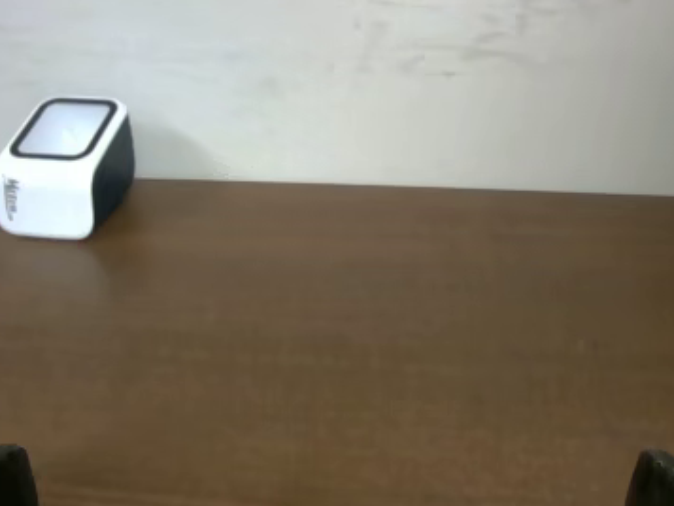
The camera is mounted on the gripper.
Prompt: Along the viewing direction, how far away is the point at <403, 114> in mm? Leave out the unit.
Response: 605

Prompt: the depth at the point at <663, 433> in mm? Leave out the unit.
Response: 339

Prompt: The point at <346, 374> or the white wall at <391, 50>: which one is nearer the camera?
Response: point at <346, 374>

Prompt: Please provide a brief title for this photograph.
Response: White and Black Device on a Tabletop

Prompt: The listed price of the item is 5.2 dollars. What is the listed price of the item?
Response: 5.2 dollars

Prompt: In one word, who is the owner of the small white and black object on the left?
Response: Unknown

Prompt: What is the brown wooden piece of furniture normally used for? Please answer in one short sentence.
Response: It is normally used as a surface on which to place objects or work.

